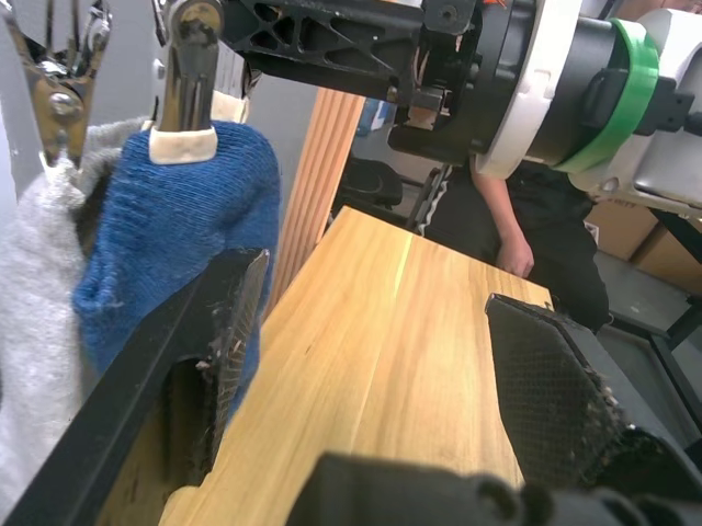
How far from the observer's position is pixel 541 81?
110 millimetres

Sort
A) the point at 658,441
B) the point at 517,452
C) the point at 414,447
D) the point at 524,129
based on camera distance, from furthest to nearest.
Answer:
the point at 414,447 > the point at 524,129 > the point at 517,452 > the point at 658,441

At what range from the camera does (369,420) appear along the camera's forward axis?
28.8 cm

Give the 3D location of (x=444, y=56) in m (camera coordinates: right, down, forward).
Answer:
(0.025, -0.055, 0.114)

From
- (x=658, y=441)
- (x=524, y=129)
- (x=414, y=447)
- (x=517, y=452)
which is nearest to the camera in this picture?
(x=658, y=441)

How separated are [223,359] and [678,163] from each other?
130 mm

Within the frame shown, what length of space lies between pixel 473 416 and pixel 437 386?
0.034 meters

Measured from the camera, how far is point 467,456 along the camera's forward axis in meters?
0.277

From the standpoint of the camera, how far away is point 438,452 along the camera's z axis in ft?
0.912

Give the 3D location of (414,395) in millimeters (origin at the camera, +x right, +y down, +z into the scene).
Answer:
(46, 95, 313)

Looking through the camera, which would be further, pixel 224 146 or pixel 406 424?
pixel 406 424

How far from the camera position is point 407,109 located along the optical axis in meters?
0.122

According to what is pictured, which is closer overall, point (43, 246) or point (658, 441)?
point (658, 441)

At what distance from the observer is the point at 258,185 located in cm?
11.0

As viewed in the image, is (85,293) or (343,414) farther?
(343,414)

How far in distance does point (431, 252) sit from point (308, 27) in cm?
38.7

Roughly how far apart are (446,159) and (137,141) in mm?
88

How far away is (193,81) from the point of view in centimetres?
9.2

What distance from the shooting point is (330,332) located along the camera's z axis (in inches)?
13.66

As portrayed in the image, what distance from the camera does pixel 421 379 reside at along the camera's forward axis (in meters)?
0.327

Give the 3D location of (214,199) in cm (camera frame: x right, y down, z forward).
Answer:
(-3.1, -1.5, 10.0)

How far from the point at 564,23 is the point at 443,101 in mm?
34
